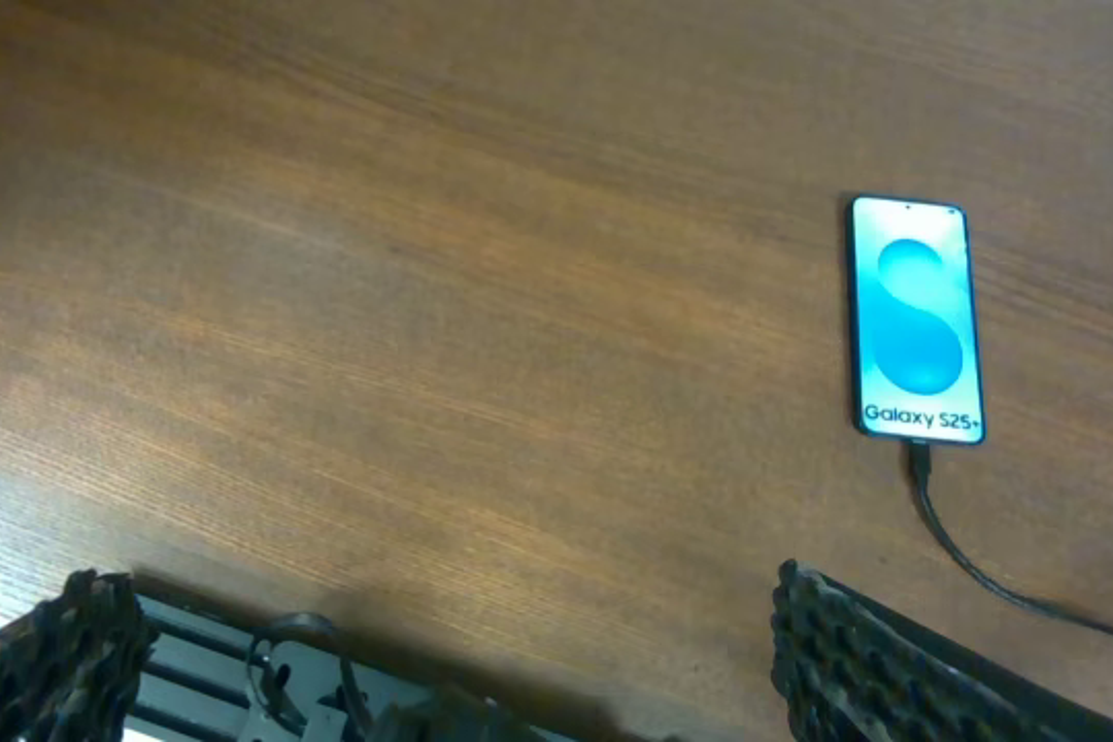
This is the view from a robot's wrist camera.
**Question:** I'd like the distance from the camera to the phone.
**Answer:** The image puts the phone at a depth of 0.399 m.

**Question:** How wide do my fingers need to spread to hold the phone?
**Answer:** A gripper closing on the phone needs an opening of about 0.078 m.

